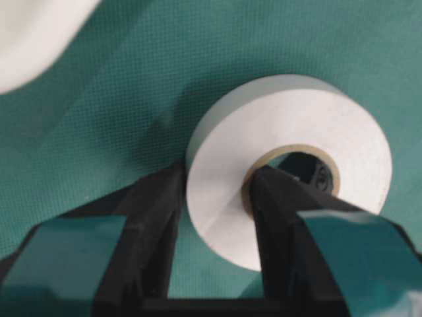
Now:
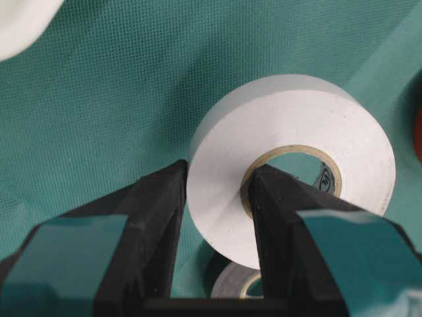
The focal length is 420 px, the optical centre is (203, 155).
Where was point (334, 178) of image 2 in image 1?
moved
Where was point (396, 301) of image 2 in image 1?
on the gripper
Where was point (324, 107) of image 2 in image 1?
moved
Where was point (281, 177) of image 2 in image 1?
on the gripper
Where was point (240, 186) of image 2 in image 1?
moved
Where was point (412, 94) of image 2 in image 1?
out of view
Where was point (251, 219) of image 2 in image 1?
moved
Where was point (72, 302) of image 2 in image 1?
on the gripper
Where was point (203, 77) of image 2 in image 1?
hidden
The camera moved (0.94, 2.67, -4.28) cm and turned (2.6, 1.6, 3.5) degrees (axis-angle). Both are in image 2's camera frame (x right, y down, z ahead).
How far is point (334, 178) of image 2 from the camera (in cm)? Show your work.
Same point in image 1: it moved, so can't triangulate
Estimated depth ≈ 14.5 cm
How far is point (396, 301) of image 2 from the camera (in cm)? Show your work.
Same point in image 1: it moves with the camera, so can't triangulate
Estimated depth ≈ 6.9 cm
